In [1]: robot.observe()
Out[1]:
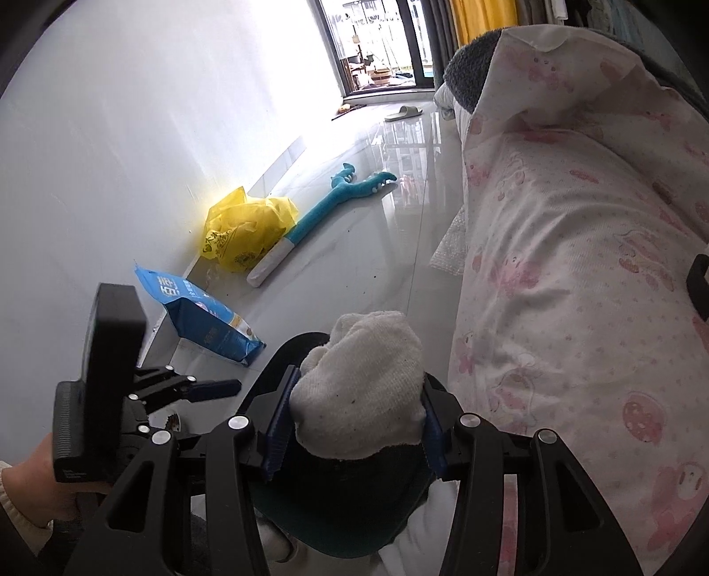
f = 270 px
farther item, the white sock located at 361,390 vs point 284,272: point 284,272
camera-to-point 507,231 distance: 20.2 centimetres
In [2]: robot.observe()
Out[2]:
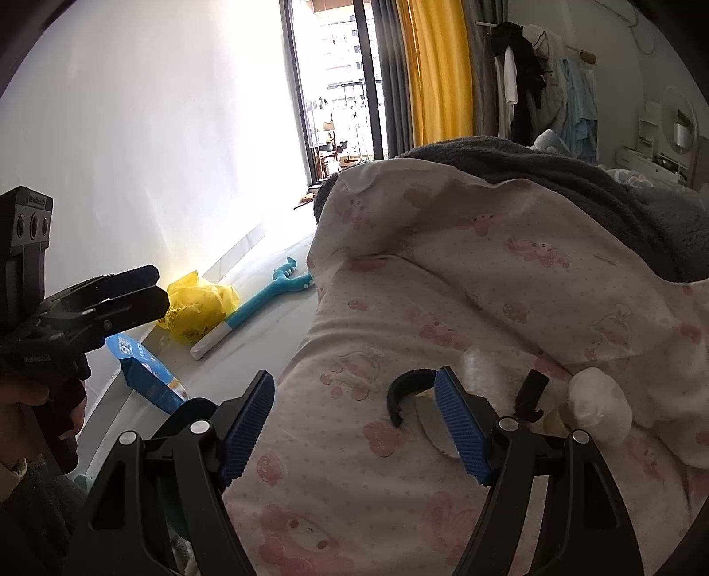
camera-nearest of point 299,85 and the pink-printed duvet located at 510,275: the pink-printed duvet located at 510,275
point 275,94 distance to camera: 151.6 centimetres
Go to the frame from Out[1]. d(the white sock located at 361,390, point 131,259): 83.1 centimetres
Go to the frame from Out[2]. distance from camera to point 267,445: 18.2 centimetres
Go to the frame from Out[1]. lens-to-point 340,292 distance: 71.7 centimetres
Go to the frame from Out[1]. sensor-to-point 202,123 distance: 72.3 centimetres
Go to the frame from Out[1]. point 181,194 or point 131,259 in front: point 131,259
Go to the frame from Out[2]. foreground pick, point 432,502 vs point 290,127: point 432,502
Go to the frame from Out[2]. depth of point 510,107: 110.9 centimetres
